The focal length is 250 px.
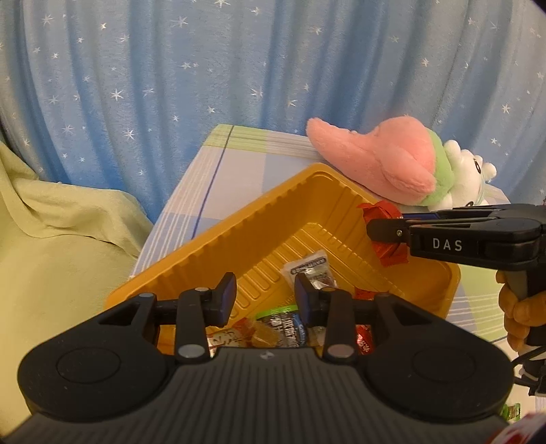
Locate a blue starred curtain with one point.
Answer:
(239, 68)

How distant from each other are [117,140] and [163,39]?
294 millimetres

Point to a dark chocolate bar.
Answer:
[283,324]

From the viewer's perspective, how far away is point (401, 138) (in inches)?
12.42

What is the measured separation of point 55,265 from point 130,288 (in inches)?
26.55

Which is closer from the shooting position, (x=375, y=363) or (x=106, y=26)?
(x=375, y=363)

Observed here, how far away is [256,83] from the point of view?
0.47 meters

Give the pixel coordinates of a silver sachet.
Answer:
(309, 270)

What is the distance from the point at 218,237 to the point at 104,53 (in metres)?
0.53

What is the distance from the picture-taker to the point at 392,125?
0.34m

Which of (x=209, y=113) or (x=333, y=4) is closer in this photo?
(x=333, y=4)

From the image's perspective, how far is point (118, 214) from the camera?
0.57 meters

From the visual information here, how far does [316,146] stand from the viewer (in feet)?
1.32

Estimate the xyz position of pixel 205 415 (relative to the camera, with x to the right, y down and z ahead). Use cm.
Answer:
(-1.3, 4.0, 3.9)

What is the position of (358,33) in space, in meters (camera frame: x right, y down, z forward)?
(0.199, -0.400, 0.427)

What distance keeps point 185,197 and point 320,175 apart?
0.18m

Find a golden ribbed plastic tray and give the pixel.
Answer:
(218, 246)

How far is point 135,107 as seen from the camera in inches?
20.25

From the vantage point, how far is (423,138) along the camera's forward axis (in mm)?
308

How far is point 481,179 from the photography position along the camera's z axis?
33.0 cm

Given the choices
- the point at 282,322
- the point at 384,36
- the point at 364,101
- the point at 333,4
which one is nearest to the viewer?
the point at 282,322
